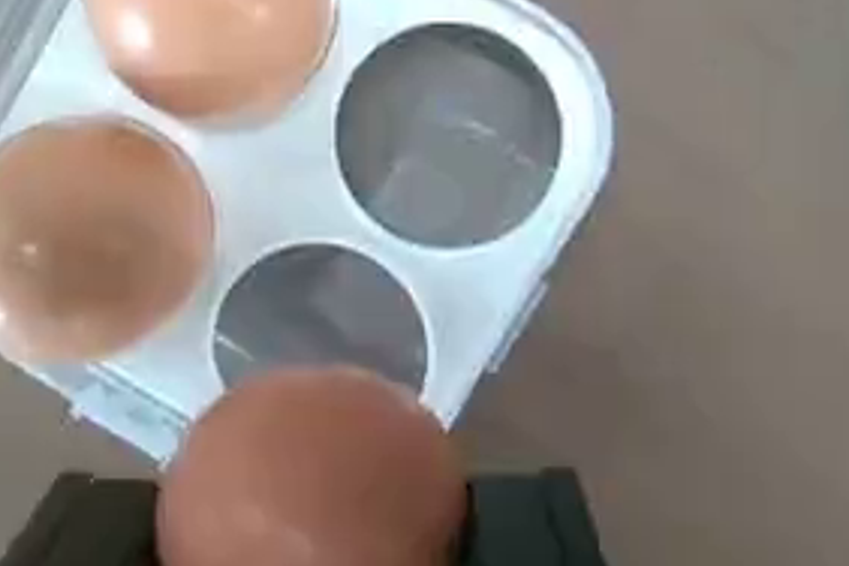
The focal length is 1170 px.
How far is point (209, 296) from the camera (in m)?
0.216
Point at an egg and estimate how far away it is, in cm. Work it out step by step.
Location: (311, 525)
Edges: (158, 529), (459, 529)
Size in the image = 459 − 158 = 301 px
Actual size ≈ 3.2 cm
Distance from the camera = focal length × actual size ÷ size in the image = 1170 × 3.2 ÷ 301 = 12.4 cm
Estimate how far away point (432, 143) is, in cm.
23.8
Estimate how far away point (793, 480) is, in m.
0.240
